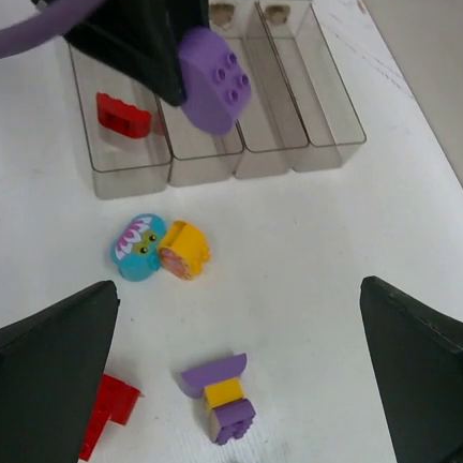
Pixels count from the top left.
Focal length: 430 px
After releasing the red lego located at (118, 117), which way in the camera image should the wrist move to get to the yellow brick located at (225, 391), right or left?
right
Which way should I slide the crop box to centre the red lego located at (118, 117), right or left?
left
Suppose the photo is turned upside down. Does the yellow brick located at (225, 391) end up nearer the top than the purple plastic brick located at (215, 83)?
yes
